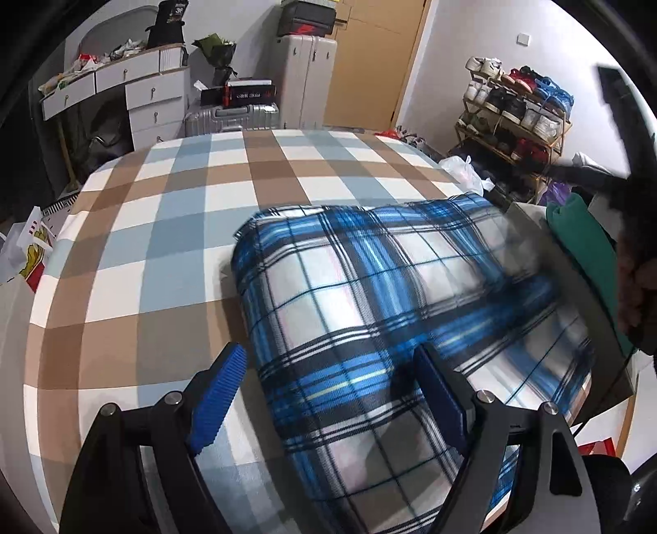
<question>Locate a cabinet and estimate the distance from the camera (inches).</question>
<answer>307,79, 40.5 inches</answer>
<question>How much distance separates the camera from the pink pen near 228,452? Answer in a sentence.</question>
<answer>I can't answer that: there isn't a pink pen in the photo.</answer>
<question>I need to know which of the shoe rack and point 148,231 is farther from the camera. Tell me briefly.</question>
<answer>Probably the shoe rack.</answer>
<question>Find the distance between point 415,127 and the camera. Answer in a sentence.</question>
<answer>It's 68.5 inches away.</answer>
